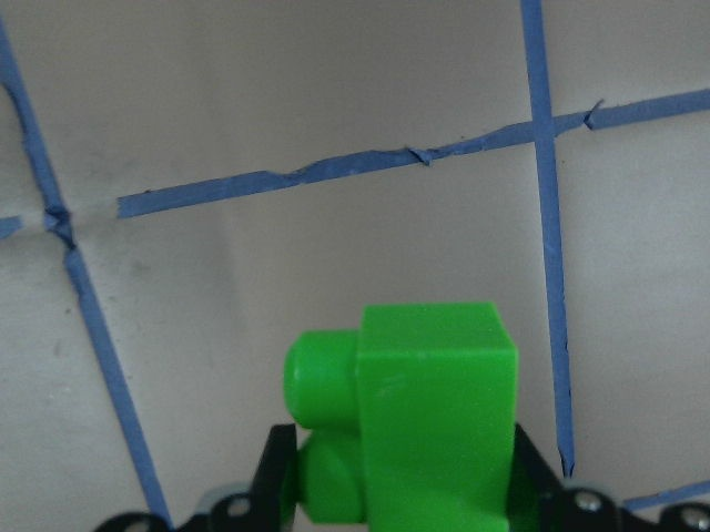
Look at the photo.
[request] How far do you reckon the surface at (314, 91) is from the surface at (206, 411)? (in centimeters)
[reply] Between the surface at (314, 91) and the surface at (206, 411), the distance is 20.6 centimeters.
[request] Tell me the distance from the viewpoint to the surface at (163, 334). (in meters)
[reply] The z-distance from the camera to the surface at (163, 334) is 0.312 meters.
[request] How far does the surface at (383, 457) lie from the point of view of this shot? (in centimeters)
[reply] The camera sees the surface at (383, 457) at a depth of 13.3 centimeters.
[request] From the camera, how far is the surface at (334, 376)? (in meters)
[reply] The camera is separated from the surface at (334, 376) by 0.135 meters.
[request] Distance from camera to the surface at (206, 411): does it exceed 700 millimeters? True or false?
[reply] false
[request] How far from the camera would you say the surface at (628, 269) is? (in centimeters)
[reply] From the lens, the surface at (628, 269) is about 33.0 centimeters away.
